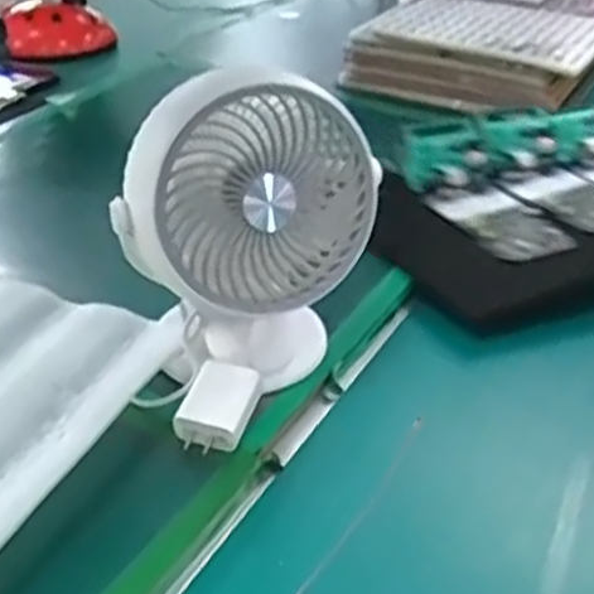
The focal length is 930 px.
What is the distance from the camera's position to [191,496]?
521 millimetres

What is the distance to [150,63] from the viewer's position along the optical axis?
48.20 inches

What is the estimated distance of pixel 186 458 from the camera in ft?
1.779

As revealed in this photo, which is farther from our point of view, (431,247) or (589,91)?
(589,91)

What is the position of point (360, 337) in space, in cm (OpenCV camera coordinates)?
(4.5, 2.9, 66.5)

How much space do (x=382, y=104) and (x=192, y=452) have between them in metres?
0.667

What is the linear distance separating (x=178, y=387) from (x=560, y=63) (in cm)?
65.3

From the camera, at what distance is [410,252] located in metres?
0.747

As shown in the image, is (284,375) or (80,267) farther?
(80,267)

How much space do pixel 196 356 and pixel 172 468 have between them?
90mm

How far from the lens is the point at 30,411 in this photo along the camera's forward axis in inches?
22.02

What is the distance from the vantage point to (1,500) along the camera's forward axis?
493mm

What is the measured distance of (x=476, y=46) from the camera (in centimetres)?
105.8

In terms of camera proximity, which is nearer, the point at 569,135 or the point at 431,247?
the point at 431,247

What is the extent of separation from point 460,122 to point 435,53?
0.255m

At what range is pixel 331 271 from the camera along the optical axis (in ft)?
1.816

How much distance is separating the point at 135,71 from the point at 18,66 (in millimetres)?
154

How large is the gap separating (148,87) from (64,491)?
2.663 ft

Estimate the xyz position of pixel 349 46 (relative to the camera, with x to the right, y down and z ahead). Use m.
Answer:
(0.064, -0.302, 1.122)

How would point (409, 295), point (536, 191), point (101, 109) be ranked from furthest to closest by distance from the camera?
point (101, 109), point (536, 191), point (409, 295)

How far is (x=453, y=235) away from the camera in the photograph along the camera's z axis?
2.540 feet

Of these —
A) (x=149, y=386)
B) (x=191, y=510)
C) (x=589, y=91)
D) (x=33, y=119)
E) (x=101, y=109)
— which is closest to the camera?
(x=191, y=510)

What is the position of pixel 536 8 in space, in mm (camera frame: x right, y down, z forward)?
(319, -384, 1235)
